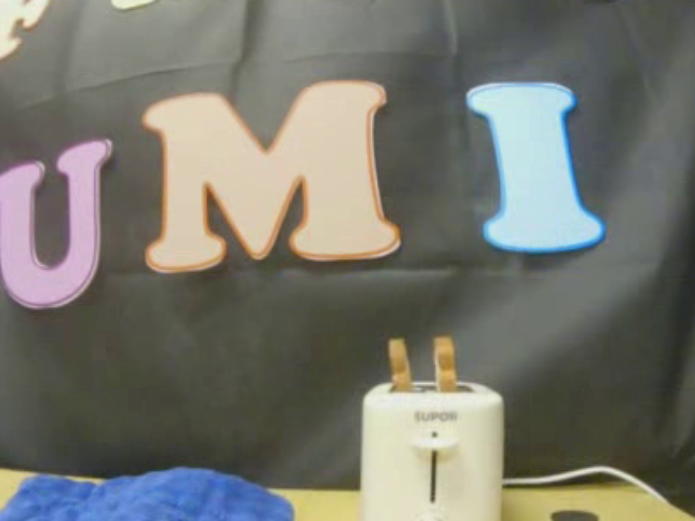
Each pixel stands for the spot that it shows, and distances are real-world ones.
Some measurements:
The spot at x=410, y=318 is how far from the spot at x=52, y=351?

60.8 centimetres.

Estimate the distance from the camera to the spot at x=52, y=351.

83.8 centimetres.

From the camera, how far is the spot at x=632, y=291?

65.7 centimetres.

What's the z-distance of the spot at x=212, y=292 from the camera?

82.3 centimetres.

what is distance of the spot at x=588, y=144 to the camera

73.9 centimetres.

